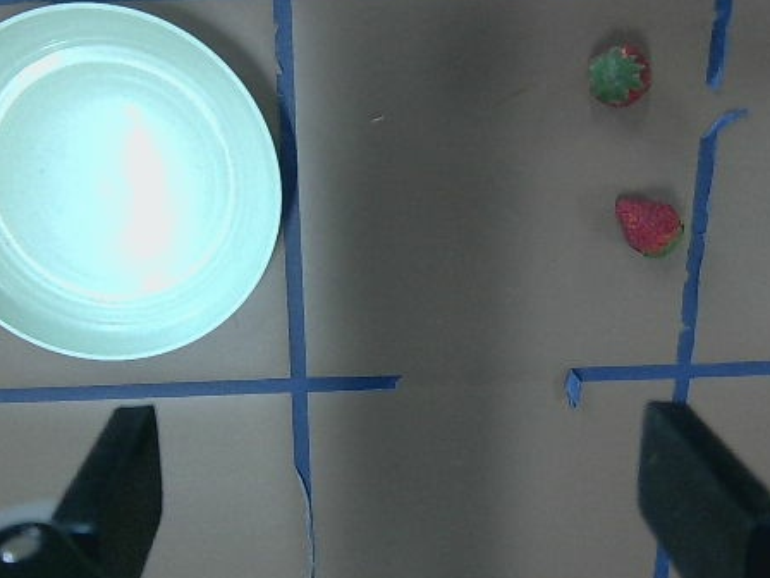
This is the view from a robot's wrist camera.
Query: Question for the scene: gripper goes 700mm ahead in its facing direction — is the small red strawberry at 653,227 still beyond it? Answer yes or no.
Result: No.
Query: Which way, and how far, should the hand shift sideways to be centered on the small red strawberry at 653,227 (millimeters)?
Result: 156 right
